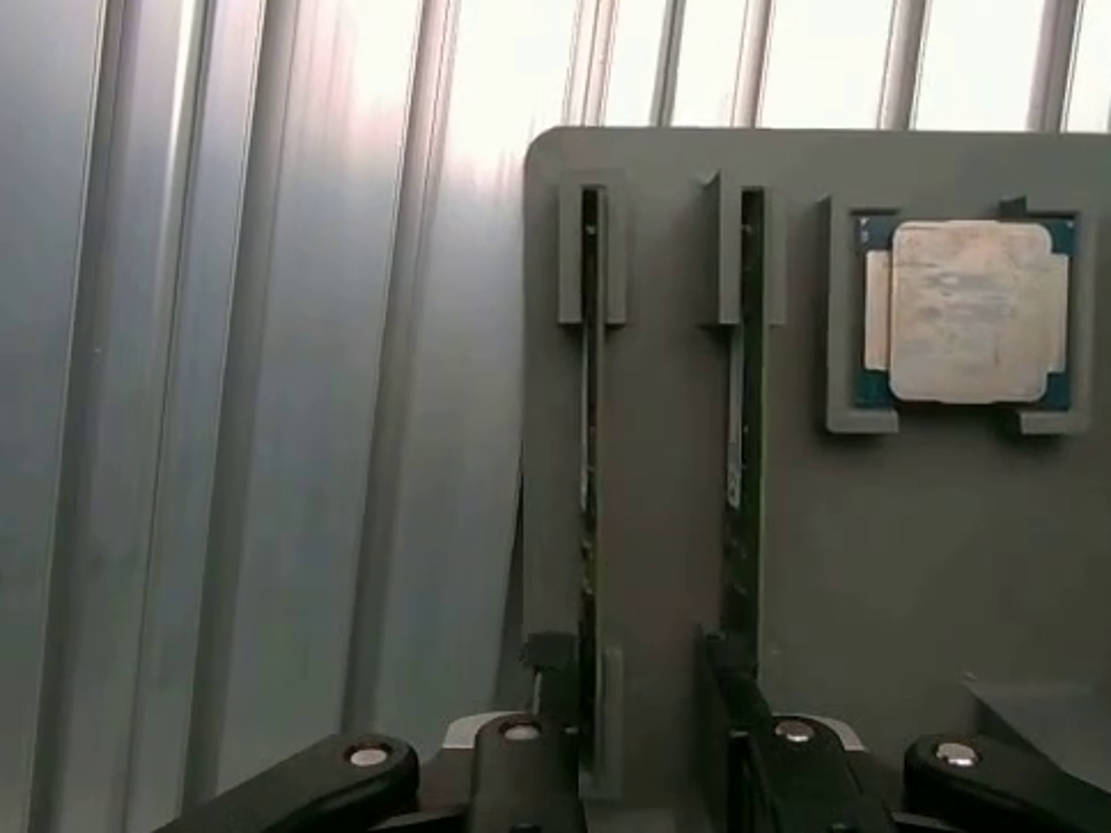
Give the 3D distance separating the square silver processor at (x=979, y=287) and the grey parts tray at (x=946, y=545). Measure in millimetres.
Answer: 66 millimeters
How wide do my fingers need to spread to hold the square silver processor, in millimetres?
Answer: 44 millimeters
